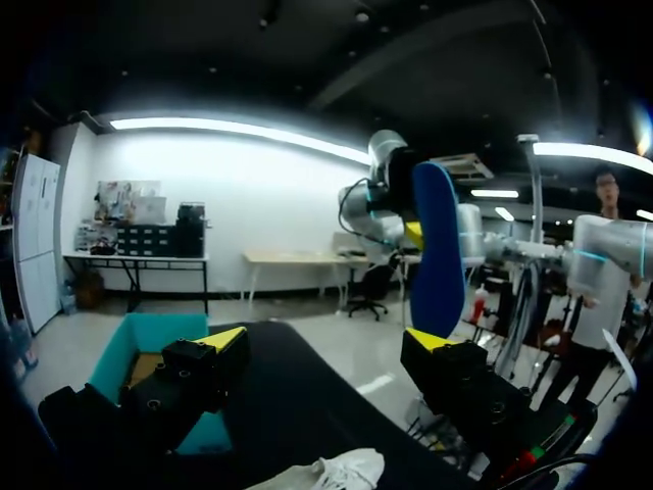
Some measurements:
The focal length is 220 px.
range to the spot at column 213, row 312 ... 2488mm
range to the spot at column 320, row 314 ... 2901mm
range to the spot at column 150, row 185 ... 2083mm
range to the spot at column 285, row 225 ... 3204mm
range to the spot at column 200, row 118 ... 2026mm
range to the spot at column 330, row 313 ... 2984mm
